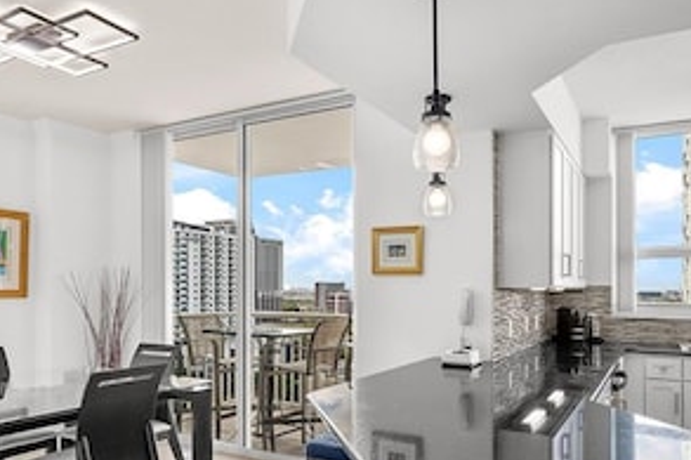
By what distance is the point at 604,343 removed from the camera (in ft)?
14.8

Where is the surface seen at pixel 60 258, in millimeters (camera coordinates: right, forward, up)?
(-2302, 5298, -279)

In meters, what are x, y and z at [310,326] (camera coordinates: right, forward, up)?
(-0.24, 4.55, -0.74)

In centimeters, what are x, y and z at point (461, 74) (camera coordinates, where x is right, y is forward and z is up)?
(49, 263, 61)

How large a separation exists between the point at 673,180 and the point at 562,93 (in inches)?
66.7

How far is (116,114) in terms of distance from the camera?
16.9ft

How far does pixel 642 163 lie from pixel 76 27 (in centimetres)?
395

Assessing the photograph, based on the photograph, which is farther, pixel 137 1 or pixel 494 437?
pixel 137 1

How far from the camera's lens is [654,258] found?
4.65 m

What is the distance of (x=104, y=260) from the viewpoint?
18.3 feet

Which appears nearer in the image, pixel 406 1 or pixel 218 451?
pixel 406 1

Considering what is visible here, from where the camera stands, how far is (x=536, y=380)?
252 cm

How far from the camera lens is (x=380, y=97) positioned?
3.00 metres

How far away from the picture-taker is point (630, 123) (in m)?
4.71

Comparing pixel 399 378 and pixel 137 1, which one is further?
pixel 137 1

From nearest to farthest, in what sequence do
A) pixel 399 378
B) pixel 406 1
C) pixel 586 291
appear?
1. pixel 406 1
2. pixel 399 378
3. pixel 586 291

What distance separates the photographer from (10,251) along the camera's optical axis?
16.8ft

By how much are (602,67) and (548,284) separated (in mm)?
1258

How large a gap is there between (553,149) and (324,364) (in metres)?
2.16

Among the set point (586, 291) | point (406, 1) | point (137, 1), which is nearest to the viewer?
point (406, 1)

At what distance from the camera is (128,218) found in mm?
5592

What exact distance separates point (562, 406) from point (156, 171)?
4.36 m

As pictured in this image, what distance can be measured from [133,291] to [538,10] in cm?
437
